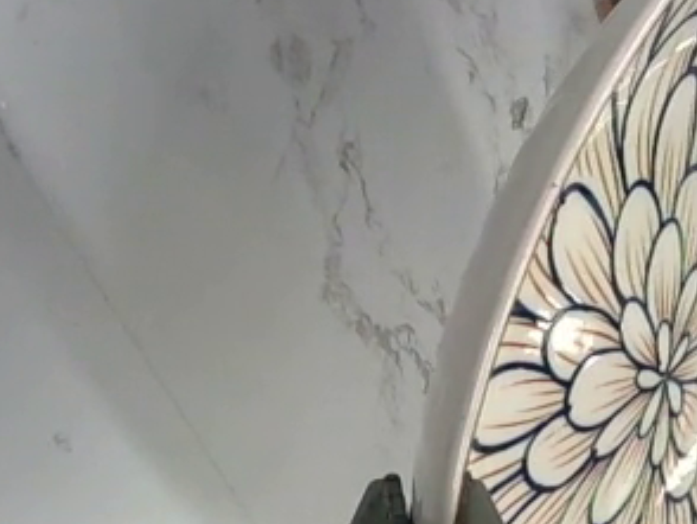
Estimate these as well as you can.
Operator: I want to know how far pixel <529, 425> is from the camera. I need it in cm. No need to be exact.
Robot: 16 cm
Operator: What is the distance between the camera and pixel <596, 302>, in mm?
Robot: 170 mm
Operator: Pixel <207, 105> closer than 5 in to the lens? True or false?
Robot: false
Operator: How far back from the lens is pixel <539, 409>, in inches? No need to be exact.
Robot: 6 in
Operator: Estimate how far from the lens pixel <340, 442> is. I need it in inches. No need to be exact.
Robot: 10 in
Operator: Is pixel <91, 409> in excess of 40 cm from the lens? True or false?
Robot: false
